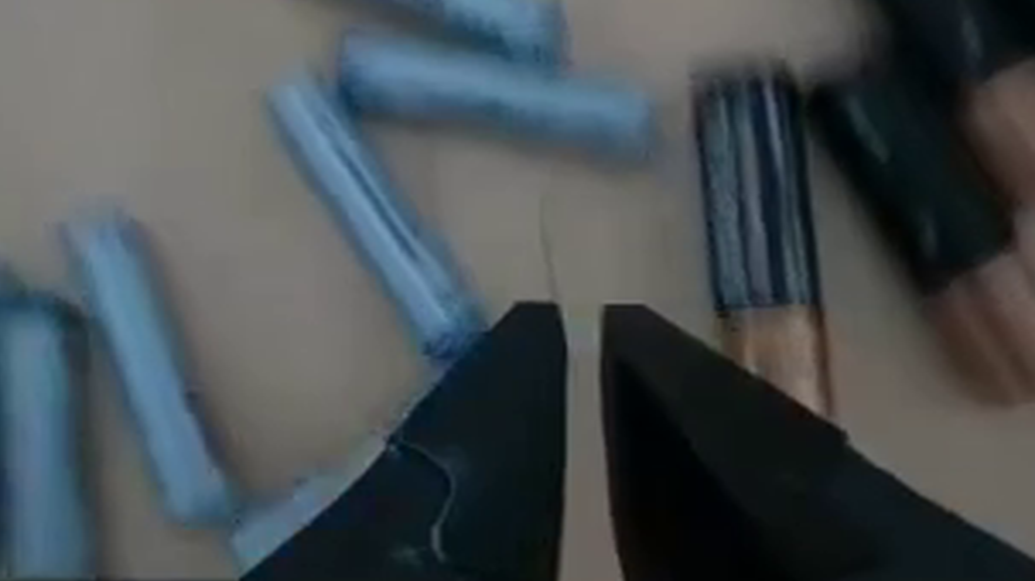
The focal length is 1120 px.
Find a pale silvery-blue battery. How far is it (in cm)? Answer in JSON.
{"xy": [425, 83], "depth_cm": 15.3}
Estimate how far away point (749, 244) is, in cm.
14.1
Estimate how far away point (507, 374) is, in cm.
8.7
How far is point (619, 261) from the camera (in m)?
0.153
